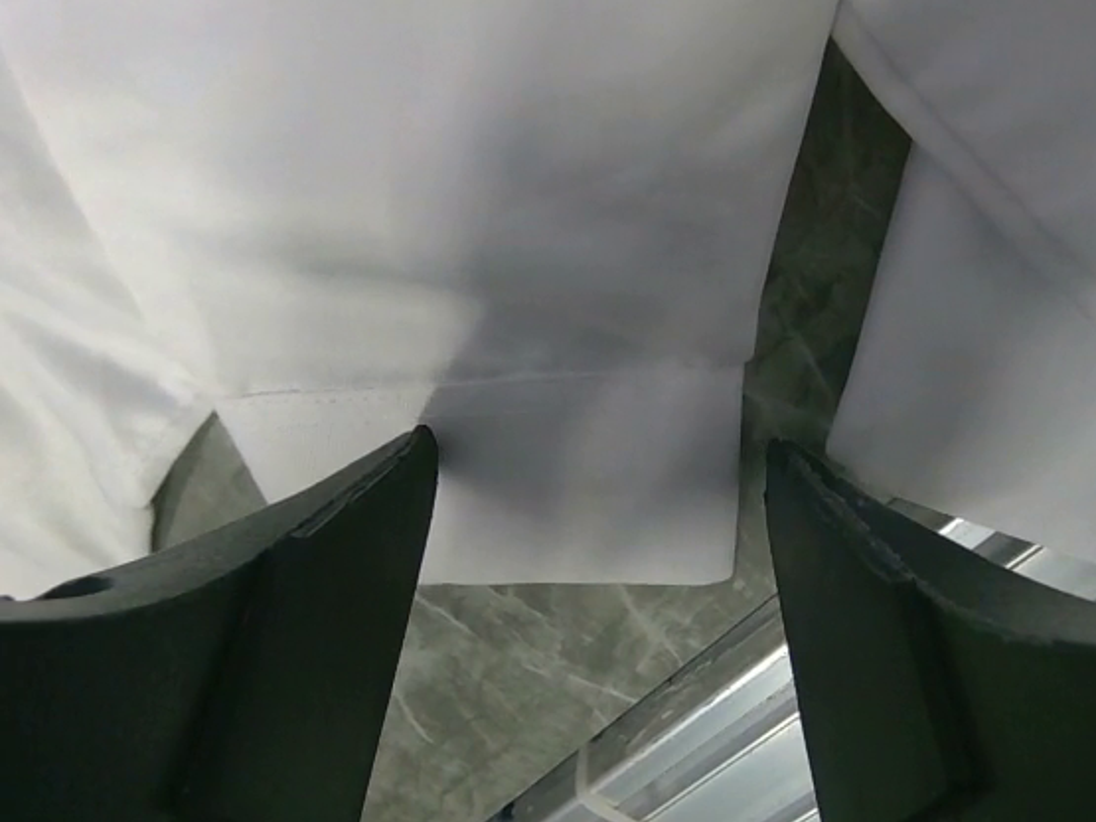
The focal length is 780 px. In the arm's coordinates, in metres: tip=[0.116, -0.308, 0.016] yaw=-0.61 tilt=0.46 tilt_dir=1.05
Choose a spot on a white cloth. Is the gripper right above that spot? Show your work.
White cloth: at (1055, 386)
Where the gripper would land: (600, 440)
Offset right in the image ~ 0.081 m
Offset up in the image ~ 0.019 m
Image right, in the arm's axes = (cos(yaw), sin(yaw)) = (cos(-0.61), sin(-0.61)) = (0.820, -0.573)
Image up, in the arm's axes = (-sin(yaw), cos(yaw)) = (0.573, 0.820)
Move = offset right * image right + offset up * image up = 0.081 * (0.820, -0.573) + 0.019 * (0.573, 0.820) = (0.077, -0.031) m
Target = tip + move = (0.116, -0.308) + (0.077, -0.031) = (0.193, -0.339) m
Distance to move = sqrt(0.077**2 + (-0.031)**2) = 0.083 m
Lined up (within 0.02 m)? 0.083 >= 0.02, so no
